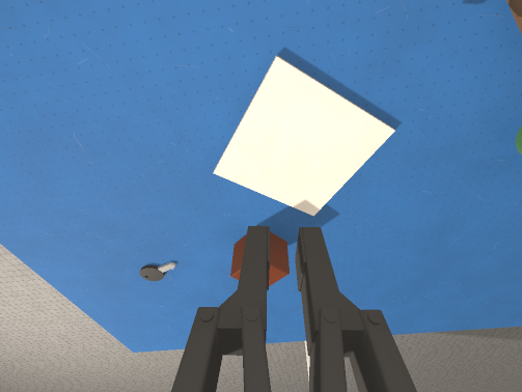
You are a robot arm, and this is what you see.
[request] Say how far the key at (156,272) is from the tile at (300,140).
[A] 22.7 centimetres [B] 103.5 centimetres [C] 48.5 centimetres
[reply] A
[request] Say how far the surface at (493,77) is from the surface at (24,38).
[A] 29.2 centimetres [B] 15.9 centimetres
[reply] A
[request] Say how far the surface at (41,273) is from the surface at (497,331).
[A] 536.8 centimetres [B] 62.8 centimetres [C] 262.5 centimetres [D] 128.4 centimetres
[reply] C
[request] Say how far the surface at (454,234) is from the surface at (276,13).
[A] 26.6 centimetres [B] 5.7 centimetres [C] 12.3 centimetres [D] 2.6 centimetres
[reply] A
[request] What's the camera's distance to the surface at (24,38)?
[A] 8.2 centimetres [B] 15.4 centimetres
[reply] B
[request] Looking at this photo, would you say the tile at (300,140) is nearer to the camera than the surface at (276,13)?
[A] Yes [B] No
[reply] B
